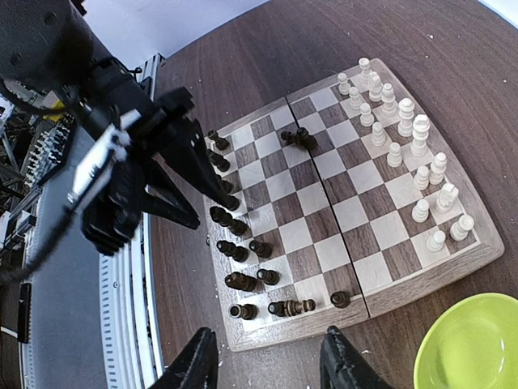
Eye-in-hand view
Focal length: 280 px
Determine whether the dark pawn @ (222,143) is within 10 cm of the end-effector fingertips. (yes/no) no
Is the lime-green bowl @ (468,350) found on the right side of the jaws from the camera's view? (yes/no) yes
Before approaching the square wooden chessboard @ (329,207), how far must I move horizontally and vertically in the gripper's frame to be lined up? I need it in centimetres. You'd move 6.4 cm right and 3.5 cm down.
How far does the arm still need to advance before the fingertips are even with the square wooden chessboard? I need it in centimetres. Estimated 17.9 cm.
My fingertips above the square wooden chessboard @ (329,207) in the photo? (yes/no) No.
